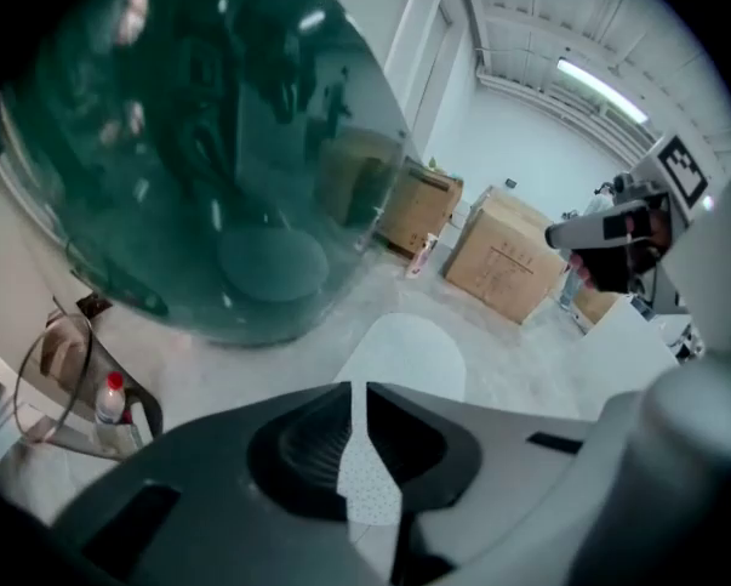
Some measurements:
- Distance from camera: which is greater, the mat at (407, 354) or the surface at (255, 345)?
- The mat at (407, 354).
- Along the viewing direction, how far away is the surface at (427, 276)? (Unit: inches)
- 40.0 inches.
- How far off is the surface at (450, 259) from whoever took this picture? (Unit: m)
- 1.069 meters.
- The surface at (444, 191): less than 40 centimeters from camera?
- No.
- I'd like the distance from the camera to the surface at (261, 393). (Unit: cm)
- 36.1 centimeters.
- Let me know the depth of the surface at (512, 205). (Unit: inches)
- 38.2 inches.
